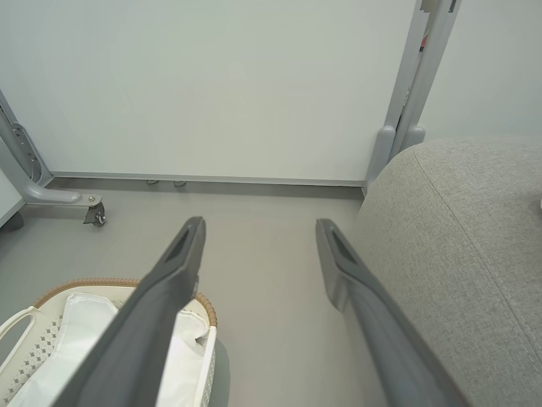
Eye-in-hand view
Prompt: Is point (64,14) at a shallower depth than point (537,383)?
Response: no

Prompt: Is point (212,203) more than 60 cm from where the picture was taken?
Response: yes

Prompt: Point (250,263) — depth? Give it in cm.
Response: 64.6 cm

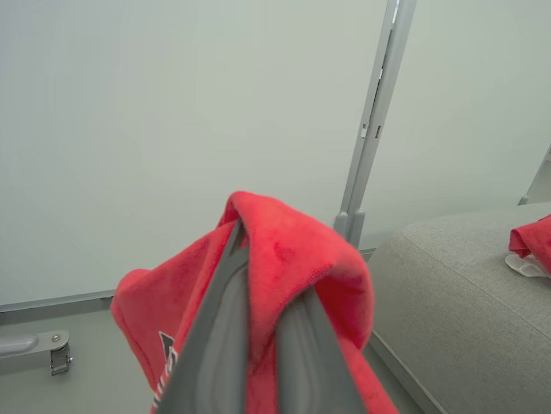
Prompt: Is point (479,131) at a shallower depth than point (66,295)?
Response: no

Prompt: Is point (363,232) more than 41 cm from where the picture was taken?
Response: yes

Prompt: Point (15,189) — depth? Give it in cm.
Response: 47.7 cm

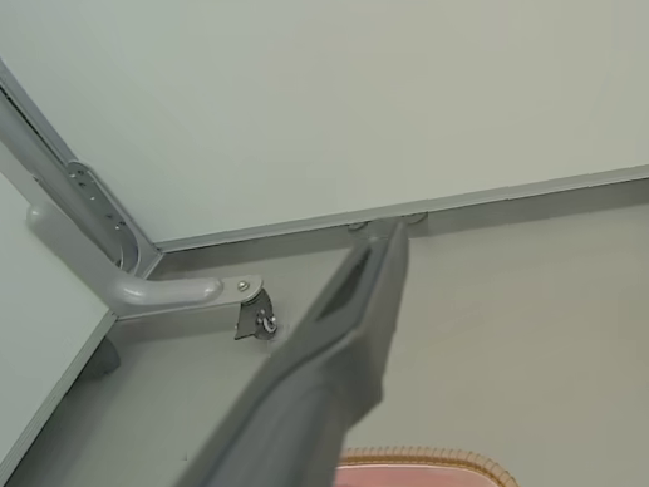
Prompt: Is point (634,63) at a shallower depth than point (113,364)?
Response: yes

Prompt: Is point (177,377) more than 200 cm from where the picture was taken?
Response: no

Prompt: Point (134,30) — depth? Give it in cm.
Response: 77.5 cm

